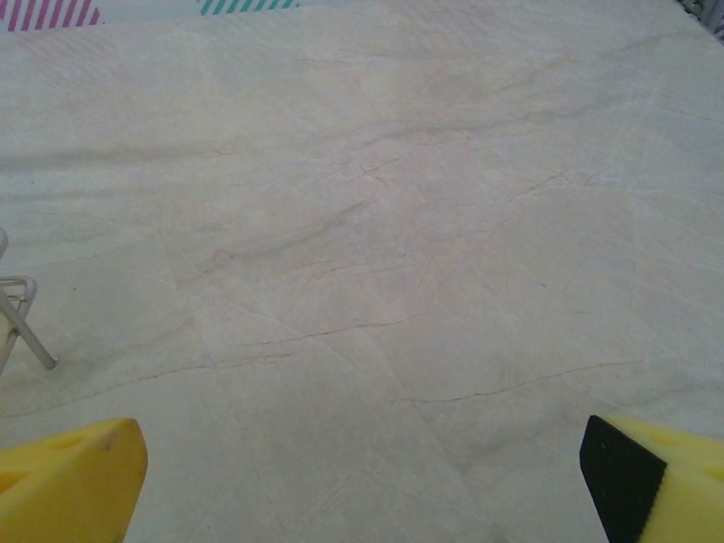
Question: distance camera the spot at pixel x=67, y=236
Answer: 22.0 centimeters

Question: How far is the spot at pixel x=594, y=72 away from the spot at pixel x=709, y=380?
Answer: 20.7 centimeters

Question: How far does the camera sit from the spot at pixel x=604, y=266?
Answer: 18.6 centimeters

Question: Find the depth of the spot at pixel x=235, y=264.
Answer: 20.1 centimeters

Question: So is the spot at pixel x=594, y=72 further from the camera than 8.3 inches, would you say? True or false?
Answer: true

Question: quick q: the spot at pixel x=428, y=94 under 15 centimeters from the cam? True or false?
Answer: false

